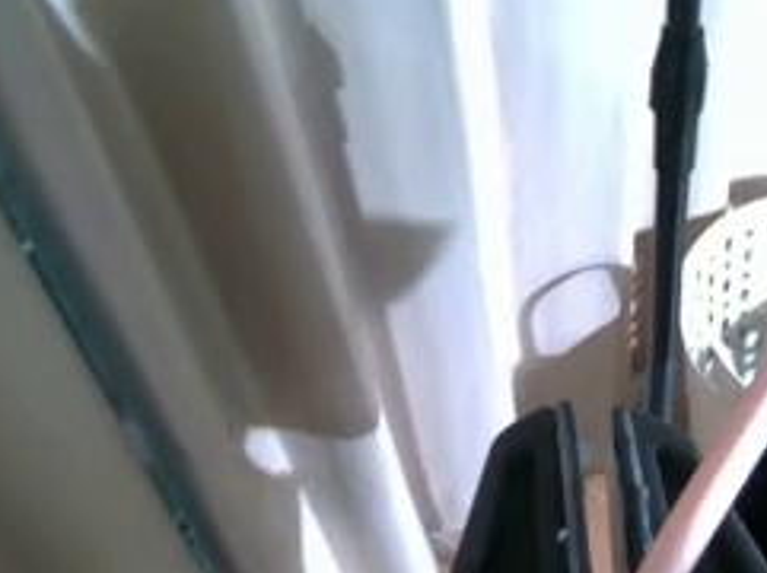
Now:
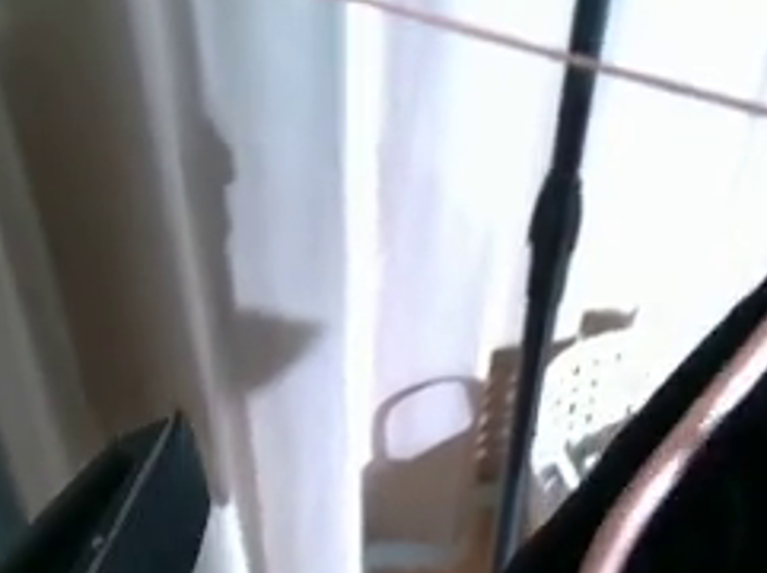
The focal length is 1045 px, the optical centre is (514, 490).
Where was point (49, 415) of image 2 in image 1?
[190, 347]
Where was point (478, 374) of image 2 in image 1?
[623, 259]
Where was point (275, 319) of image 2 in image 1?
[403, 224]
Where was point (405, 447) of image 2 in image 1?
[554, 343]
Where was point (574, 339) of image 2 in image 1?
[723, 210]
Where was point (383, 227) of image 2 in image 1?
[505, 114]
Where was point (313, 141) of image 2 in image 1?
[418, 30]
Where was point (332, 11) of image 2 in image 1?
out of view
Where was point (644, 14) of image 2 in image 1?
out of view
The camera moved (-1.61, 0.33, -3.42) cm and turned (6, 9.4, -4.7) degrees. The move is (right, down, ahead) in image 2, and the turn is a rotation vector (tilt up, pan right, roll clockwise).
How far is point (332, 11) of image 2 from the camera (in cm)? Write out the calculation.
In image 1: out of view, so can't triangulate
Estimated depth: about 77.1 cm
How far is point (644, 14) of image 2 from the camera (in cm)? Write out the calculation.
In image 1: out of view, so can't triangulate
Estimated depth: about 110.4 cm
